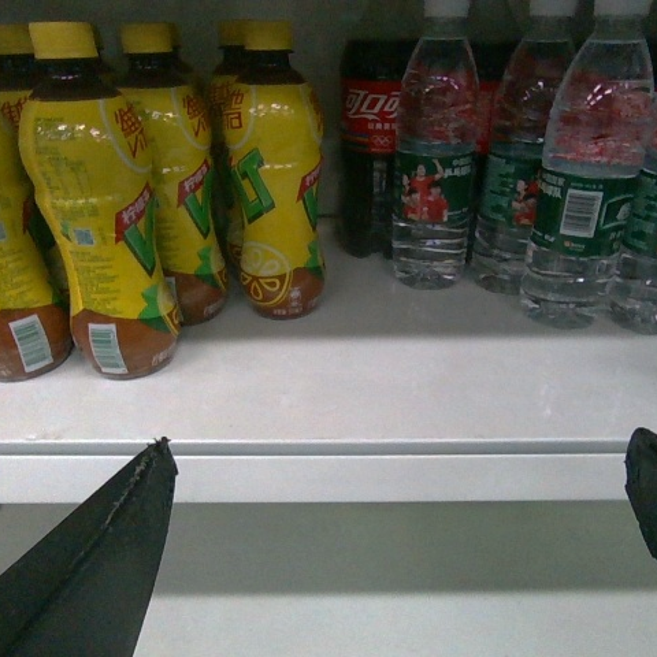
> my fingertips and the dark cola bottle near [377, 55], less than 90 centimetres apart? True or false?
true
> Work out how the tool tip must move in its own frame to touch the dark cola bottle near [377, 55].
right: 1.8 centimetres, up: 4.5 centimetres, forward: 42.3 centimetres
